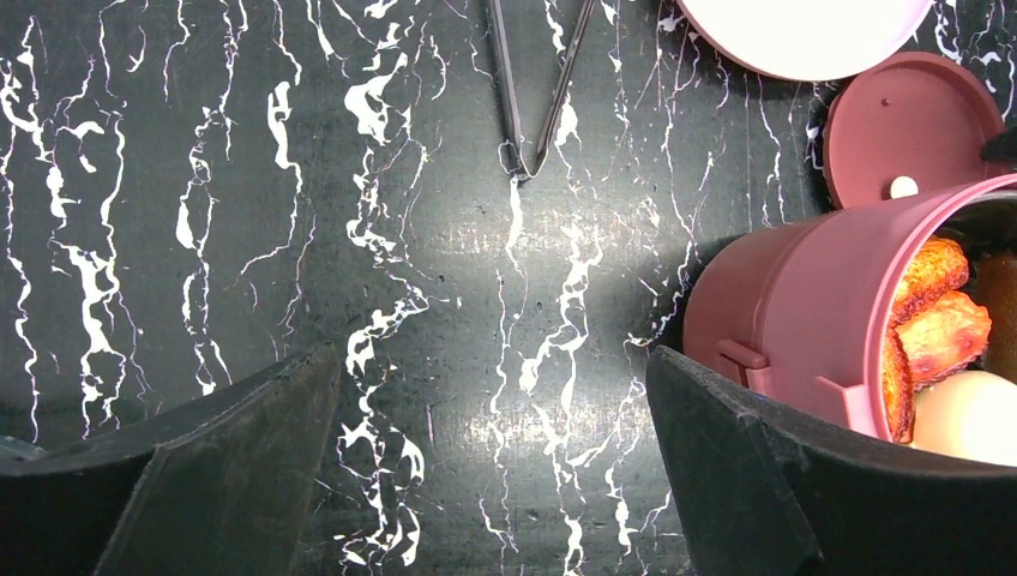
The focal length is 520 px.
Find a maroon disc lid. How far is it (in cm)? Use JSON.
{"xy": [913, 123], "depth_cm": 36.4}
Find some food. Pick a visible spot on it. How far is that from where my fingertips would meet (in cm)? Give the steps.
Where the fingertips would meet: pixel (490, 355), depth ≈ 14.9 cm
Food: pixel (944, 336), depth ≈ 22.9 cm
Forward = object depth - fingertip depth = 22.9 - 14.9 = 8.0 cm
Right of the fingertips ≈ 20.1 cm
Down from the fingertips ≈ 0.2 cm
Distance = √(forward² + right² + down²) = √(8.0² + 20.1² + 0.2²) = 21.6 cm
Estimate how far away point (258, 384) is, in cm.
10.9
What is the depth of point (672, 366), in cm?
12.8
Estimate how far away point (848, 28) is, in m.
0.342
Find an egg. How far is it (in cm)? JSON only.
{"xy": [966, 408], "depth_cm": 22.1}
